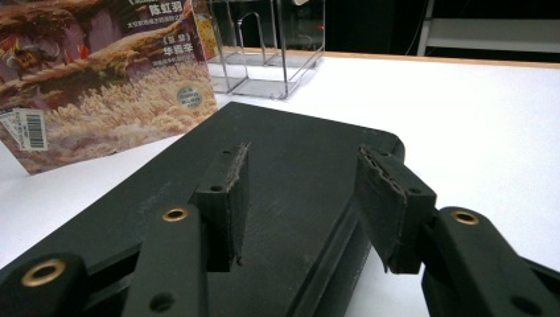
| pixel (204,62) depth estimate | 28cm |
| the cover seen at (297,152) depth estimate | 19cm |
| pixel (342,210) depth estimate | 15cm |
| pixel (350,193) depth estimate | 16cm |
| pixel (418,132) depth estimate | 26cm |
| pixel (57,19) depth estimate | 23cm |
